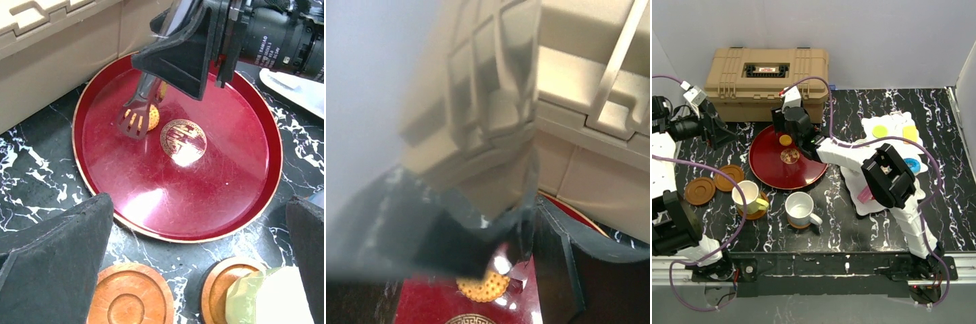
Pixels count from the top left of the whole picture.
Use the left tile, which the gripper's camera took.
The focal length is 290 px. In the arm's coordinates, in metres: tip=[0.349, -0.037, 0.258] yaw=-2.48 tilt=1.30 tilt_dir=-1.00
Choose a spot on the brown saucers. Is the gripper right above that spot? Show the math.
Brown saucers: pixel (128, 300)
Spot straight below the gripper: (141, 252)
Offset right in the image ≈ -0.011 m
Offset up in the image ≈ -0.055 m
Image right, in the arm's axes = (cos(yaw), sin(yaw)) = (cos(-2.48), sin(-2.48)) = (-0.789, -0.614)
Image up, in the arm's axes = (-sin(yaw), cos(yaw)) = (0.614, -0.789)
Move = offset right × image right + offset up × image up = -0.011 × (-0.789, -0.614) + (-0.055) × (0.614, -0.789) = (-0.025, 0.050) m
Goal = tip + move = (0.349, -0.037) + (-0.025, 0.050) = (0.324, 0.013) m
Distance to move = √((-0.025)² + 0.050²) = 0.056 m
Lined up (within 0.02 m)? 0.056 ≥ 0.02, so no
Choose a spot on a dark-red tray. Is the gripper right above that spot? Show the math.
Dark-red tray: pixel (192, 196)
Spot straight below the gripper: (141, 252)
Offset right in the image ≈ 0.064 m
Offset up in the image ≈ 0.077 m
Image right, in the arm's axes = (cos(yaw), sin(yaw)) = (cos(-2.48), sin(-2.48)) = (-0.789, -0.614)
Image up, in the arm's axes = (-sin(yaw), cos(yaw)) = (0.614, -0.789)
Move = offset right × image right + offset up × image up = 0.064 × (-0.789, -0.614) + 0.077 × (0.614, -0.789) = (-0.003, -0.100) m
Goal = tip + move = (0.349, -0.037) + (-0.003, -0.100) = (0.346, -0.137) m
Distance to move = √((-0.003)² + (-0.100)²) = 0.100 m
Lined up (within 0.02 m)? 0.100 ≥ 0.02, so no
